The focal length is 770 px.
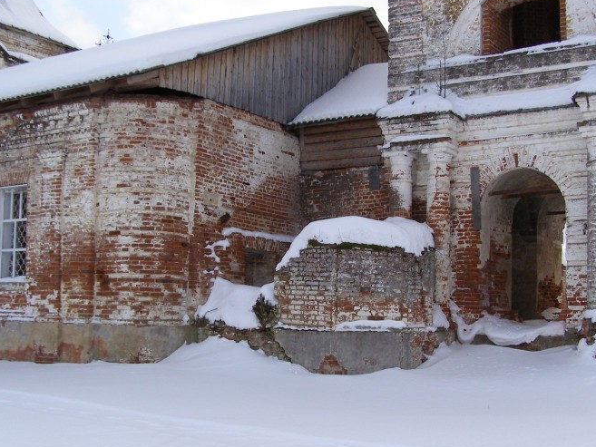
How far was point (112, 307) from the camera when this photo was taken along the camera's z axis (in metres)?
11.7

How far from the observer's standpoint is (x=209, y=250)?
40.3 ft

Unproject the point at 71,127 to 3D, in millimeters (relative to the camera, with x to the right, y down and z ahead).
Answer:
(-3662, -1551, 12510)

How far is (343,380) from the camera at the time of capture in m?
9.81

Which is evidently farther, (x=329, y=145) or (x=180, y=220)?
(x=329, y=145)

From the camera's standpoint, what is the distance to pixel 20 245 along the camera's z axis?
1360 centimetres

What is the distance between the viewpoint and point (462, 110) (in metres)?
12.0

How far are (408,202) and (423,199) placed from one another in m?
0.35

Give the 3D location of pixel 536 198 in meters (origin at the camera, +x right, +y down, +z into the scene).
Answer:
(4.60, -0.49, 14.76)

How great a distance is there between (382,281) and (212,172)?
3541 mm

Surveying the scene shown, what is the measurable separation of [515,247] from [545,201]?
1046 mm

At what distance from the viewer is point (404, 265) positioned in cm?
1070

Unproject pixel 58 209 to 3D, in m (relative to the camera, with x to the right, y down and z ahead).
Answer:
(-3.86, -0.22, 12.46)

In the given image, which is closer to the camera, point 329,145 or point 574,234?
point 574,234

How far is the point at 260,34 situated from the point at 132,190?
368cm

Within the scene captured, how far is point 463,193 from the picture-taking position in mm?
12017

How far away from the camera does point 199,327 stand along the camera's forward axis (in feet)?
39.1

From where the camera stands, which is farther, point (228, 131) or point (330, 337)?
point (228, 131)

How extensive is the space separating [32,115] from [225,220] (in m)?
3.81

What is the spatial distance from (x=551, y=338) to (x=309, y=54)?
727cm

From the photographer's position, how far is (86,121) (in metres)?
12.3
